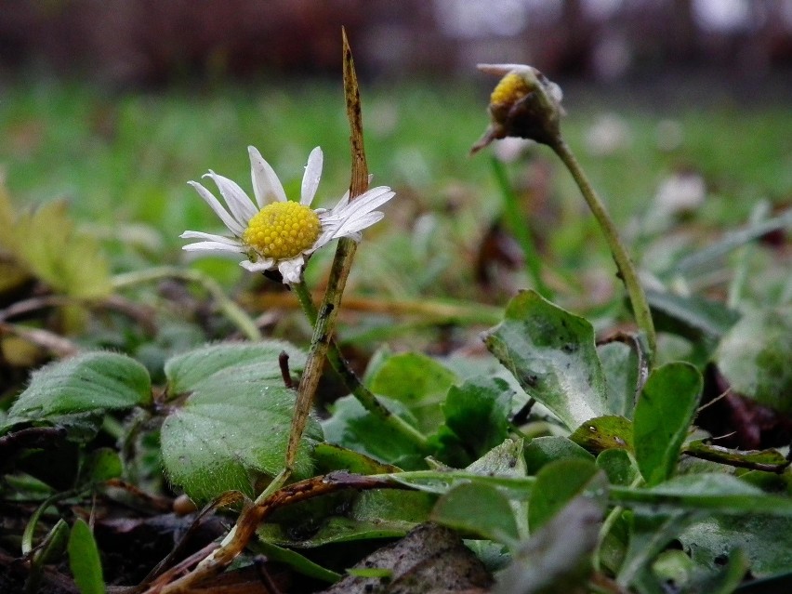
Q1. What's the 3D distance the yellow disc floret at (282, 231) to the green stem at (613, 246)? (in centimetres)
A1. Roughly 4 cm

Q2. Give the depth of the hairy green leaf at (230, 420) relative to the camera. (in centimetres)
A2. Roughly 12 cm

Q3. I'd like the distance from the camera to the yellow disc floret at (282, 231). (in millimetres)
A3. Roughly 123 mm

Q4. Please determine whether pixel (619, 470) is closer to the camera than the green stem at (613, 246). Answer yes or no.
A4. Yes

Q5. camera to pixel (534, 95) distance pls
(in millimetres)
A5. Roughly 134 mm

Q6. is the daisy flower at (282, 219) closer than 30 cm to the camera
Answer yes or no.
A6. Yes

